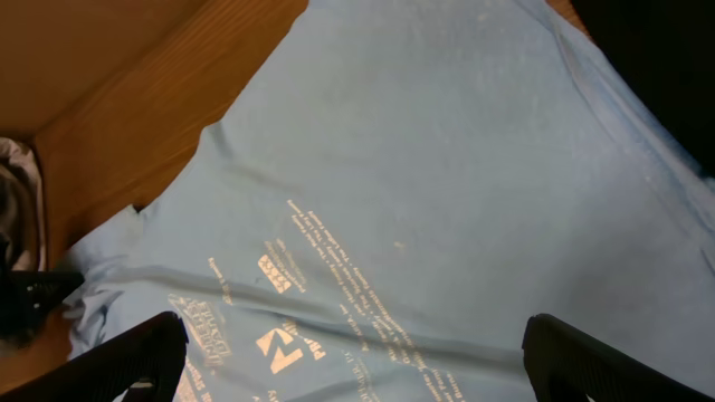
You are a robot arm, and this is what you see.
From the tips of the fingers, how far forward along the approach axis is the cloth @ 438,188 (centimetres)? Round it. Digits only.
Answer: 19
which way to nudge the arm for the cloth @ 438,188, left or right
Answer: right
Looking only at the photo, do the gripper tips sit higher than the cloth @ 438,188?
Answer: no
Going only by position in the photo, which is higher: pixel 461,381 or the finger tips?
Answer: the finger tips
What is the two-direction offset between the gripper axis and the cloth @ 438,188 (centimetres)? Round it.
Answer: 7 to the right, then 4 down
